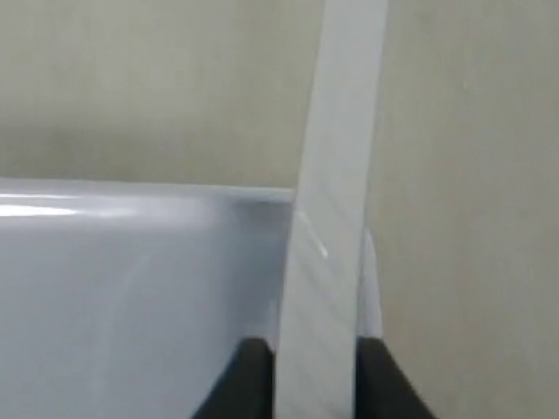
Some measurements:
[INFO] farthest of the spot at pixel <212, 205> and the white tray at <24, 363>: The spot at pixel <212, 205>
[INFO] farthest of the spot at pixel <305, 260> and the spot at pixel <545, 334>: The spot at pixel <545, 334>
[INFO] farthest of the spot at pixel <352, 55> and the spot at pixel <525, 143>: The spot at pixel <525, 143>
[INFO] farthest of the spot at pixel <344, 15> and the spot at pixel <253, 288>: The spot at pixel <253, 288>
